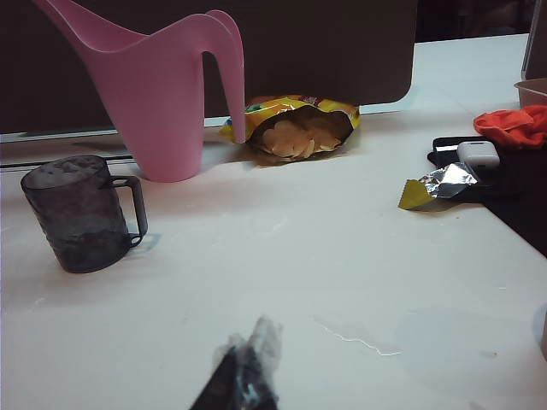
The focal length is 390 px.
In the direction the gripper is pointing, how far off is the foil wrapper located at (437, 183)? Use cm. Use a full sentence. Depth-wise, along the approach, the foil wrapper located at (437, 183) lies in front of the fingers by 32.6 cm.
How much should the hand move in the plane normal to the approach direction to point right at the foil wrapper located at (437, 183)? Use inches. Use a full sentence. The alignment correction needed for the foil wrapper located at (437, 183) in the tool frame is 7.1 in right and 5.0 in down.
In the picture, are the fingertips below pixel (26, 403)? No.
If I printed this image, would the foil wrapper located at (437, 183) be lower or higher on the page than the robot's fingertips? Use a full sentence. The foil wrapper located at (437, 183) is higher in the image.
